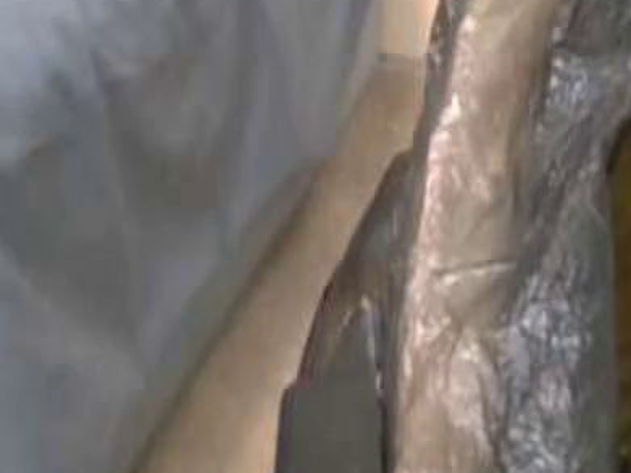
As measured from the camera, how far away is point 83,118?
0.425 m

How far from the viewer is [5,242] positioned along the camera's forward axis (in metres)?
0.372

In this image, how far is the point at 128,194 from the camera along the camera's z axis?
0.458 metres

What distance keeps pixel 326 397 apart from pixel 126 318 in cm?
35.7

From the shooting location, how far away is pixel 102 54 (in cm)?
44.4

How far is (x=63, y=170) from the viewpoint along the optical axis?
409mm

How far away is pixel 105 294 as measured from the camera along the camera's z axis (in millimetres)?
441

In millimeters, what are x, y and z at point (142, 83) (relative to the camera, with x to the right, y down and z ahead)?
(-100, -65, 467)

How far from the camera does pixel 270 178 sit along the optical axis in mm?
623

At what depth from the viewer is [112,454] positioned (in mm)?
438

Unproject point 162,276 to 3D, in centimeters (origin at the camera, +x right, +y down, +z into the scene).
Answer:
(-9.6, 2.0, 49.6)

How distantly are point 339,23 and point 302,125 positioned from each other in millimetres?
103

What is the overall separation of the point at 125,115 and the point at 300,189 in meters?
0.245

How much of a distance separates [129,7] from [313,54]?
23.2cm

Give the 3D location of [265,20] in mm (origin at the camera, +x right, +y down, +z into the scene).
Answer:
(-37, -116, 590)

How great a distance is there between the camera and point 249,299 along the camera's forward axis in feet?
2.446
